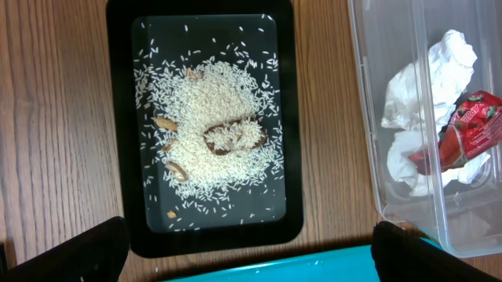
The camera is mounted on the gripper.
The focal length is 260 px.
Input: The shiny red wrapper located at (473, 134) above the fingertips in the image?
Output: Yes.
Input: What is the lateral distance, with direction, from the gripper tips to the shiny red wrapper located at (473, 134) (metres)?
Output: Best guess: 0.265m right.
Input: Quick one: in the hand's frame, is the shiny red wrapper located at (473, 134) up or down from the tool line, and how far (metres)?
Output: Shift 0.052m down.
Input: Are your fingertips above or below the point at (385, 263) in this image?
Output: In the image, the fingertips are above the point at (385, 263).
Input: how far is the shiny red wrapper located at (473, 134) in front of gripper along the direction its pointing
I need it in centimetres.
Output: About 20.6cm, forward only.
